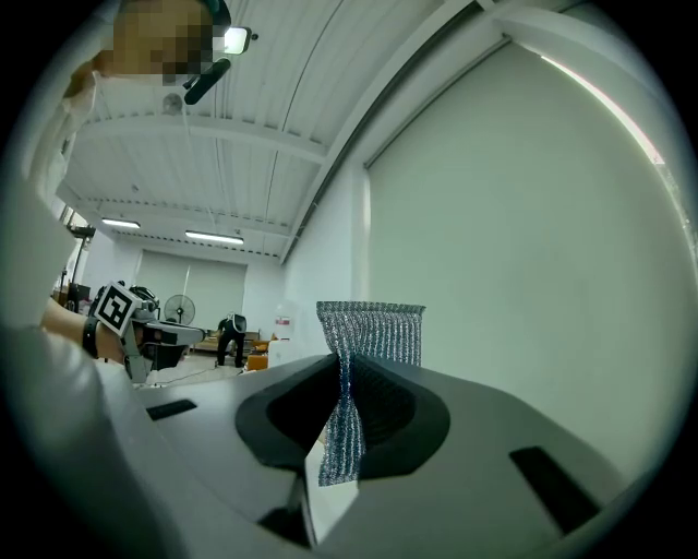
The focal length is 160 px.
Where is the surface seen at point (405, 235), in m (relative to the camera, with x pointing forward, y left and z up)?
(0.899, -0.326, 0.236)

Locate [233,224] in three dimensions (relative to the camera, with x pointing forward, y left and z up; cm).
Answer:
(255.4, 205.2, 94.0)

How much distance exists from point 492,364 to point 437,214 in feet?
2.218

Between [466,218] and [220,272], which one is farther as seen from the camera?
[220,272]

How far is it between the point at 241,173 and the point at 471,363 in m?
2.751

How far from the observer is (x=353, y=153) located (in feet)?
4.357

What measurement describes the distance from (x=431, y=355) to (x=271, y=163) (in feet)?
7.670

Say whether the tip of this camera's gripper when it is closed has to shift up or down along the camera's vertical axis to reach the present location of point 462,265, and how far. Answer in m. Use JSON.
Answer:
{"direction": "up", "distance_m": 0.096}

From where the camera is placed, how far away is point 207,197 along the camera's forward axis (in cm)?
199.8

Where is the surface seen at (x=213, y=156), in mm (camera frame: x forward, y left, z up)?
(1374, 1612, 1435)

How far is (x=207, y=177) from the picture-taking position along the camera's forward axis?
1.646 m

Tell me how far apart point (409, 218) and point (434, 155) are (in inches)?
15.76

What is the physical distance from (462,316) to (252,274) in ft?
14.963

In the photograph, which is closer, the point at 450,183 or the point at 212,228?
the point at 450,183

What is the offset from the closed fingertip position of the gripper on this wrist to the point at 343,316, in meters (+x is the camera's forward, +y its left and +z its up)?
(0.015, -0.003, 0.023)

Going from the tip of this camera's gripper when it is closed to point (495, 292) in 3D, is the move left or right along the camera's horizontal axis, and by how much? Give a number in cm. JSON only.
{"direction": "right", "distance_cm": 52.4}

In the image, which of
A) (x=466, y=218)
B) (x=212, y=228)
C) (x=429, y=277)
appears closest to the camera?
(x=466, y=218)

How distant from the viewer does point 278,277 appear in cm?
426.2

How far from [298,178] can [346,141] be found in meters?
0.890

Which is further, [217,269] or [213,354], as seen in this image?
[217,269]

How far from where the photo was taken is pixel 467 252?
57.7 cm

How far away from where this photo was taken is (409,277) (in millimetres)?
836

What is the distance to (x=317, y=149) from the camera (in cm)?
141.6

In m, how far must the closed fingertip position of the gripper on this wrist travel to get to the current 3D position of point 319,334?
1.412

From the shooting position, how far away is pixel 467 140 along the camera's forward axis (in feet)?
1.839

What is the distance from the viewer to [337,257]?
1285 millimetres

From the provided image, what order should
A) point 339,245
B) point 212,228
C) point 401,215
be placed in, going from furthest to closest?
point 212,228 → point 339,245 → point 401,215
